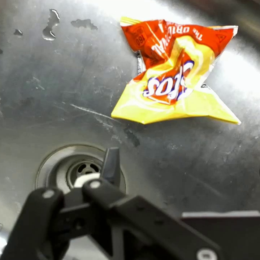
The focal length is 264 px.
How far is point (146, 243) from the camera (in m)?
0.082
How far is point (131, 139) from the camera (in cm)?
32.3
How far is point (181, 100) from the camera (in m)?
0.240
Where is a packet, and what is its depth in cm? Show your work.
Pixel: (174, 78)
Edges: (175, 118), (183, 24)
Span in the image = √((183 − 175)² + (118 − 24)²) = 94 px
Real span ≈ 8.9 cm
Distance = focal length × real span ÷ span in the image = 264 × 8.9 ÷ 94 = 25.0 cm
